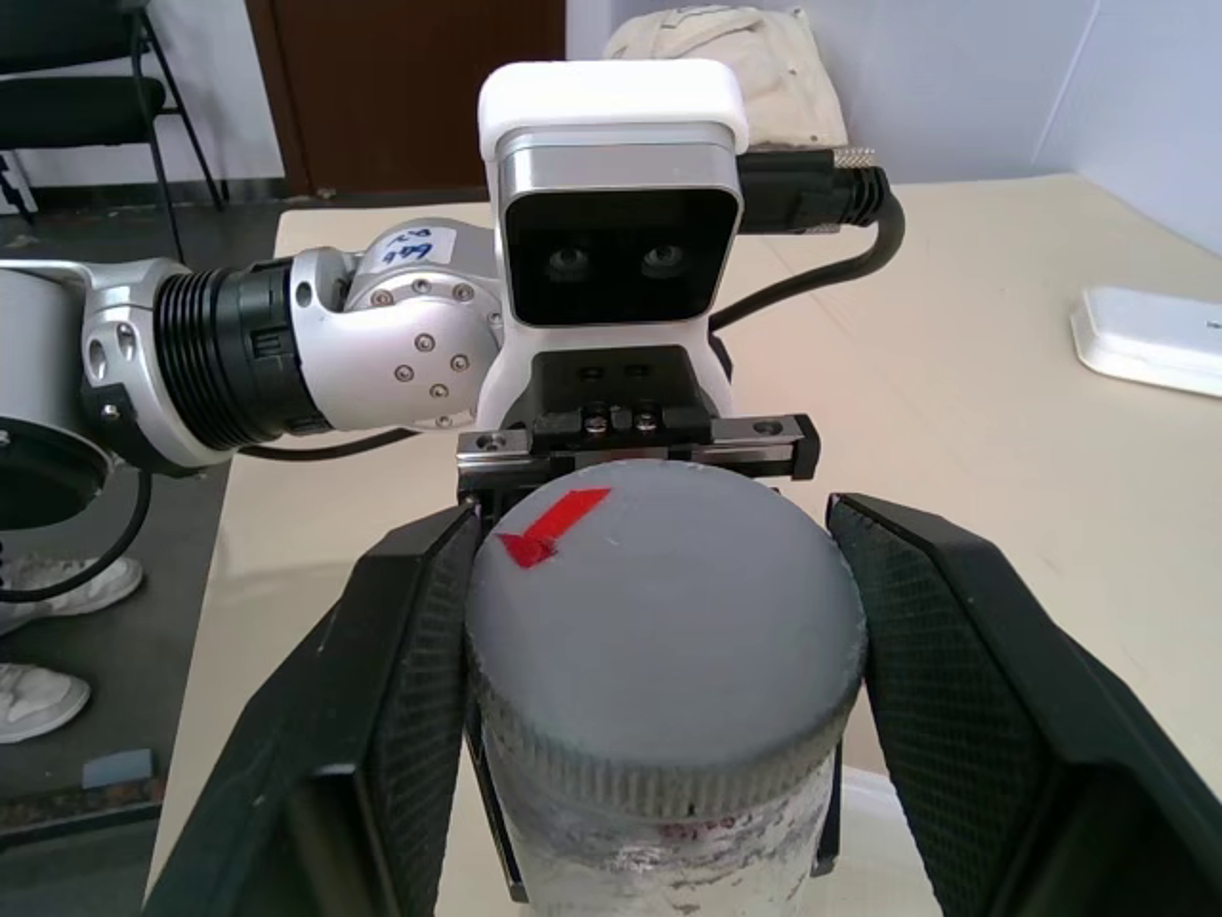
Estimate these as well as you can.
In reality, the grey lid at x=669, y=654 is 4.4 cm wide.
